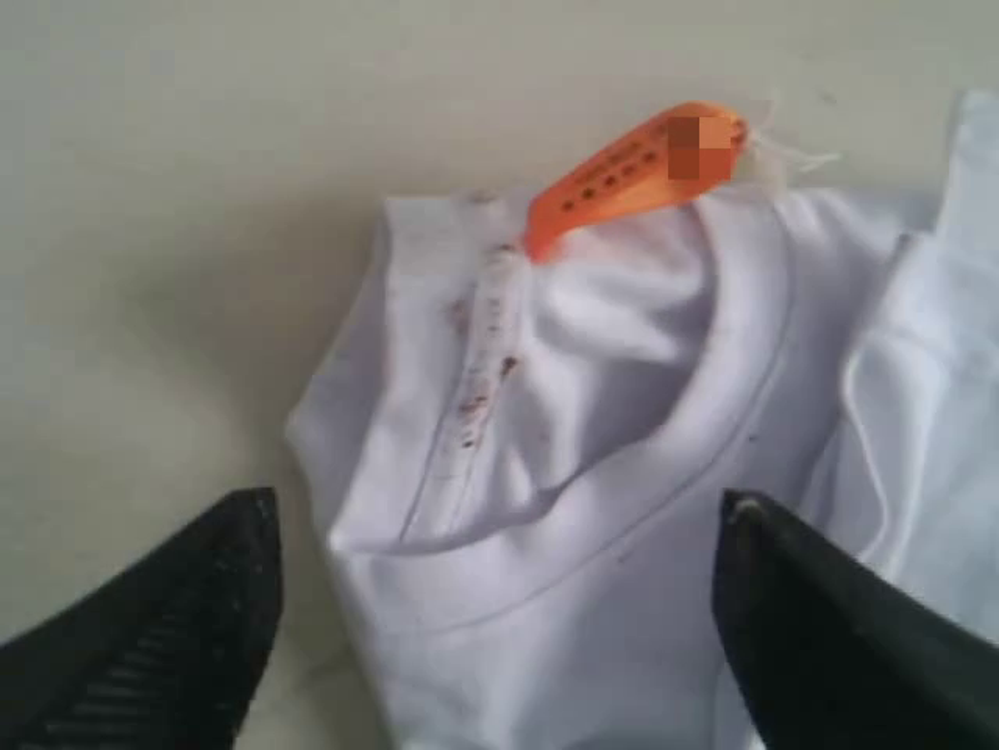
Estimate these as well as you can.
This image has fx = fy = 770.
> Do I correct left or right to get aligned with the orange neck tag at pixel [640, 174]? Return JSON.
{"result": "right"}
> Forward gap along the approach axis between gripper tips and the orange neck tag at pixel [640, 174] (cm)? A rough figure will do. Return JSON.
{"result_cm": 5}
